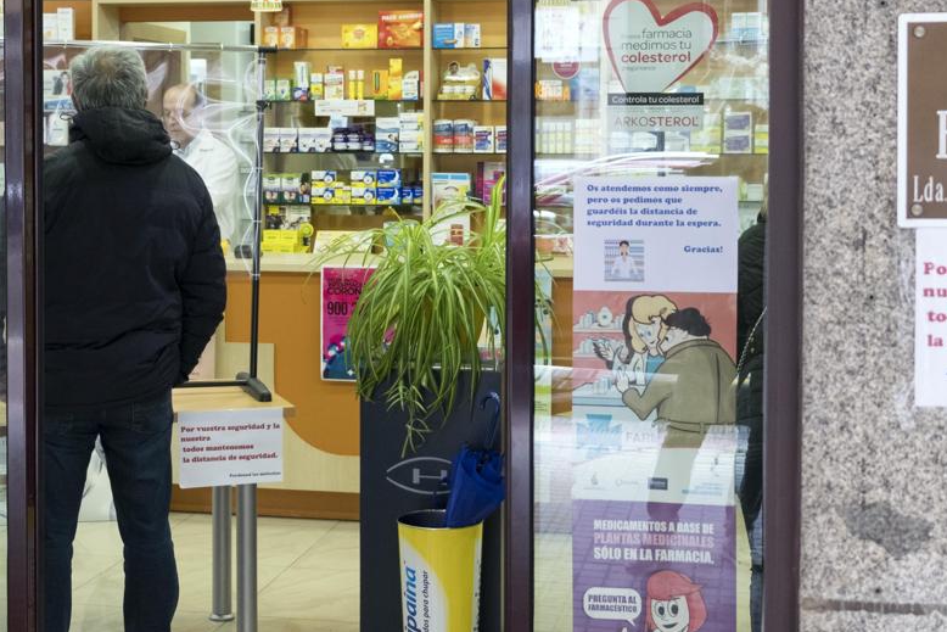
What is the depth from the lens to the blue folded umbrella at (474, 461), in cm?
385.5
